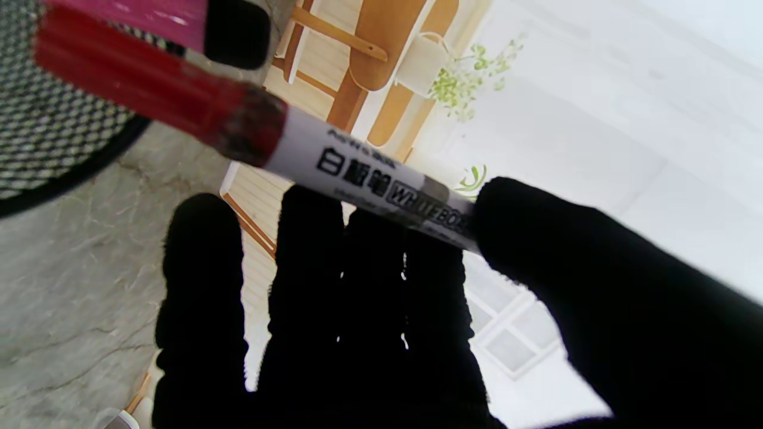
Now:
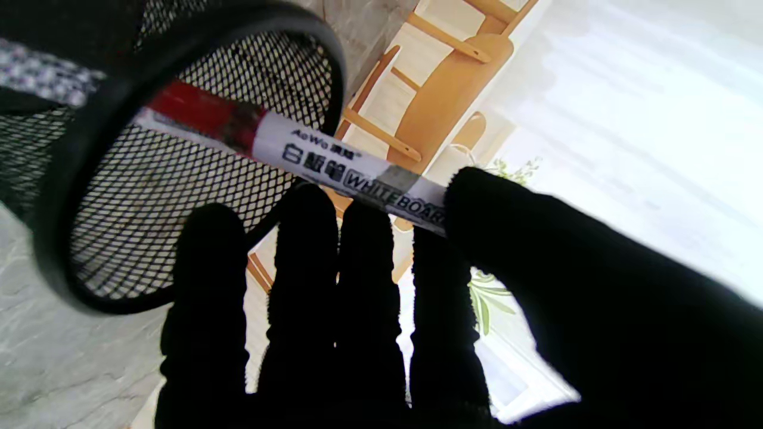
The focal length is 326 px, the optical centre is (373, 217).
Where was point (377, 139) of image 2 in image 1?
[335, 41]
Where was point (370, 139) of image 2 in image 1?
[327, 42]
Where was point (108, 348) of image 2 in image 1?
[81, 304]
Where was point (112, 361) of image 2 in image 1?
[94, 316]
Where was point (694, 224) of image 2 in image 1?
[707, 90]
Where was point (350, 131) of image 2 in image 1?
[305, 36]
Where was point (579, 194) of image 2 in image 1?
[572, 73]
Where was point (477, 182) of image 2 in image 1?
on the gripper
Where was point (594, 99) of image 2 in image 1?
out of view
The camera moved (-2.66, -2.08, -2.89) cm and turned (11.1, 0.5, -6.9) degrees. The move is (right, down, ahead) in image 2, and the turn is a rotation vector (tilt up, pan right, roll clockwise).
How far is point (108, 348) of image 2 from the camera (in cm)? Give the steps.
Match in image 1: (81, 304)
Lens distortion: small
Corrected for the turn = (81, 304) rotated by (-11.1, -0.5, 6.9) degrees = (44, 337)
Disparity in x = 44 - 108 = -64 px
Pixels from centre = 44 - 373 = -329 px
Depth = (focal length × move right - pixels from centre × move ahead) / disparity = (326 × (-2.66) - (-329) × (-2.89)) / (-64) = (-867.16 - 950.81) / (-64) = -1817.97 / (-64) = 28.4 cm
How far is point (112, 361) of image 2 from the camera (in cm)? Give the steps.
Match in image 1: (94, 316)
Lens distortion: small
Corrected for the turn = (94, 316) rotated by (-11.1, -0.5, 6.9) degrees = (54, 352)
Disparity in x = 54 - 112 = -58 px
Pixels from centre = 54 - 373 = -319 px
Depth = (focal length × move right - pixels from centre × move ahead) / disparity = (326 × (-2.66) - (-319) × (-2.89)) / (-58) = (-867.16 - 921.91) / (-58) = -1789.07 / (-58) = 30.8 cm
